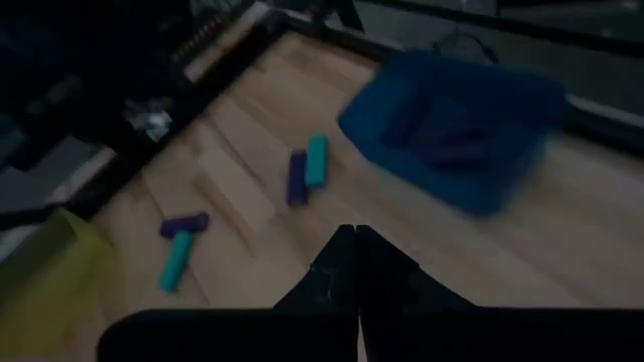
- sensor-to-point (459, 172) distance: 33.4 cm
- point (504, 169)/point (35, 238) farther from lens: point (35, 238)
- distance from point (589, 94) to point (35, 238): 166.3 cm
- straight-line distance point (459, 172) to point (38, 109): 38.1 cm
- camera-nearest of point (589, 94) and point (38, 109): point (38, 109)
- point (616, 94) camera depth: 116.7 cm
- point (9, 281) camera distance: 50.2 cm
- point (9, 281) to point (616, 94) straight line: 174.4 cm
